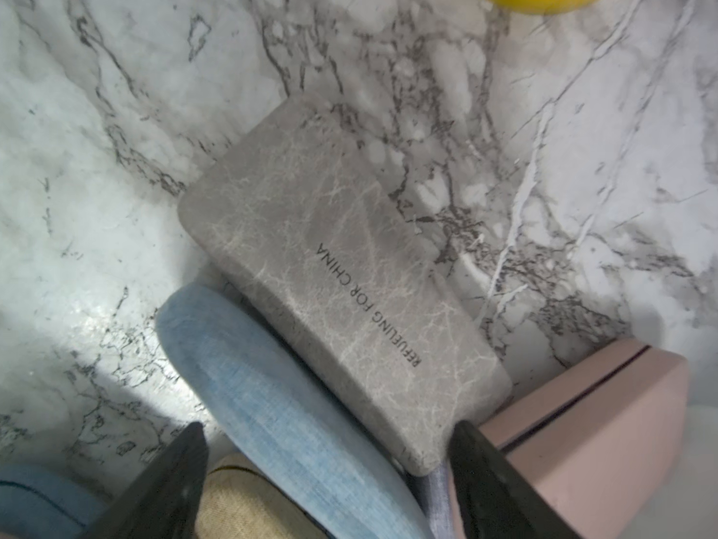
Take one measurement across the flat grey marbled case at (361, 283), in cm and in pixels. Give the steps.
Physical size ≈ 6.5 cm
Edge pixels: (290, 345), (419, 234)
Apparent size = sqrt((419 - 290)^2 + (345 - 234)^2) = 170 px
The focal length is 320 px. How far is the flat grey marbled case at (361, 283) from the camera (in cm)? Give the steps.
Depth = focal length * physical size / apparent size = 320 * 6.5 / 170 = 12.2 cm
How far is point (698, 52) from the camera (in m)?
0.175
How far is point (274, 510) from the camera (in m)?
0.141
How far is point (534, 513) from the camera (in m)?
0.062
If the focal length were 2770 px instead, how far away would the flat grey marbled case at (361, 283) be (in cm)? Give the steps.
Depth = focal length * physical size / apparent size = 2770 * 6.5 / 170 = 105.9 cm
